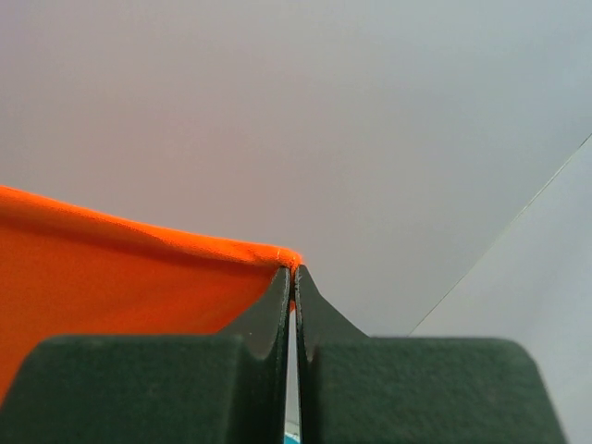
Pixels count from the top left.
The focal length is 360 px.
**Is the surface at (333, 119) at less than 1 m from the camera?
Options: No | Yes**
Yes

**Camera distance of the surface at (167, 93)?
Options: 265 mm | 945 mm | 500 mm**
500 mm

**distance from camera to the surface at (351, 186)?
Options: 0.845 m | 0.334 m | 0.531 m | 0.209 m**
0.531 m

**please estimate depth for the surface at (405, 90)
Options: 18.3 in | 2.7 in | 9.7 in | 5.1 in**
18.3 in

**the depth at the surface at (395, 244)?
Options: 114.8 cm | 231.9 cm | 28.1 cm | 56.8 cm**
56.8 cm

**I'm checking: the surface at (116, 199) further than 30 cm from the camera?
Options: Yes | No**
Yes

